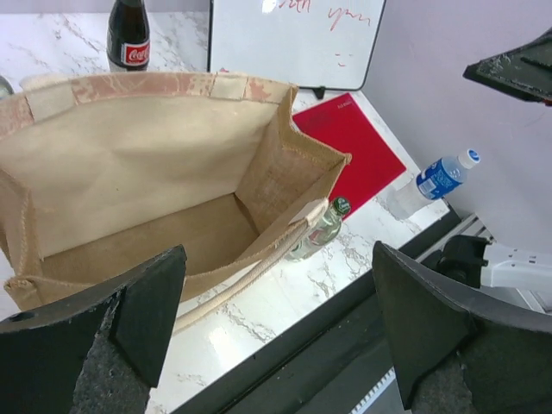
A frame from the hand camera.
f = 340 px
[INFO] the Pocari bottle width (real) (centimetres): 6.2
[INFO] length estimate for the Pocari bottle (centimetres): 20.8
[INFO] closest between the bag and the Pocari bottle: bag
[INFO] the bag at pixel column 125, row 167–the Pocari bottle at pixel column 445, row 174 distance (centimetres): 53.2
